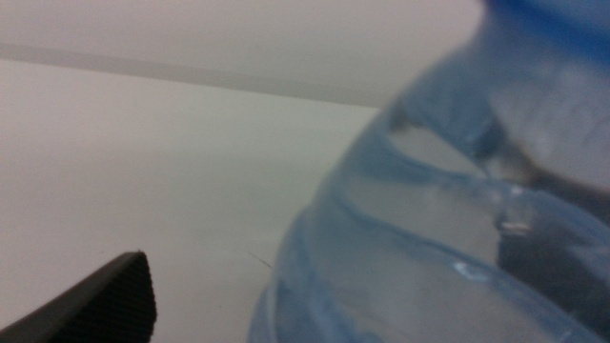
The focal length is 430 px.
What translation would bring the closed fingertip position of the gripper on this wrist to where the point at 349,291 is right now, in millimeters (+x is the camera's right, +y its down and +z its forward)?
(14, 17, 60)

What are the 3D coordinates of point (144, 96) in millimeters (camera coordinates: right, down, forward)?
(-95, -47, 266)

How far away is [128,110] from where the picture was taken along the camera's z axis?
9.98 inches

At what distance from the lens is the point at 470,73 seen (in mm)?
340

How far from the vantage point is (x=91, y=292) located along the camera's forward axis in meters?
0.099

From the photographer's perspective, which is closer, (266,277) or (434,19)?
(266,277)

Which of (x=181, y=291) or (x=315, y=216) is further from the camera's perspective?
(x=315, y=216)

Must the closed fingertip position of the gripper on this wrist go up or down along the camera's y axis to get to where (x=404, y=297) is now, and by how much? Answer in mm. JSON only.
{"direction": "down", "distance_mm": 20}

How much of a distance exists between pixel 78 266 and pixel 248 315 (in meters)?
0.071

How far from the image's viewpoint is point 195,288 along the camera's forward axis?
0.568 ft

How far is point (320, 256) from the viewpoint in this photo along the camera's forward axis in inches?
7.50

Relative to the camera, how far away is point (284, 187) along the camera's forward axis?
226 mm

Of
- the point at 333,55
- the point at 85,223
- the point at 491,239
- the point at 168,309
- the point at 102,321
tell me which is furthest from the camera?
the point at 333,55

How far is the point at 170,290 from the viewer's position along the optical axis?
17.1cm

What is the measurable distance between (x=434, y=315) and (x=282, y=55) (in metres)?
0.234

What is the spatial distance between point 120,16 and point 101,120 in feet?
0.387

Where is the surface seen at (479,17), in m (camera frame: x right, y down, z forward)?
(0.133, -0.114, 0.316)

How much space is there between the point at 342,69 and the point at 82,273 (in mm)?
250

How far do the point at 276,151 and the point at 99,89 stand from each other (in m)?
0.118

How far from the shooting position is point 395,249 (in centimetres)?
20.0

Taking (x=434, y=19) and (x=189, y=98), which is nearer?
(x=189, y=98)

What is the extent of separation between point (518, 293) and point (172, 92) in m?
0.230

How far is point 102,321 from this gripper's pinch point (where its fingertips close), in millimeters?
56

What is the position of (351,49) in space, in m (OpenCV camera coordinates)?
(0.042, -0.098, 0.339)

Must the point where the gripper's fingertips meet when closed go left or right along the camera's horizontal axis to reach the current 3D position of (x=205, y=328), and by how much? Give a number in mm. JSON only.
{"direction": "left", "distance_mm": 42}

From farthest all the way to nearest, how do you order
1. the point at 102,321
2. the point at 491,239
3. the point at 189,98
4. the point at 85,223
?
the point at 189,98, the point at 491,239, the point at 85,223, the point at 102,321

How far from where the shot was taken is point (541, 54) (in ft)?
1.078
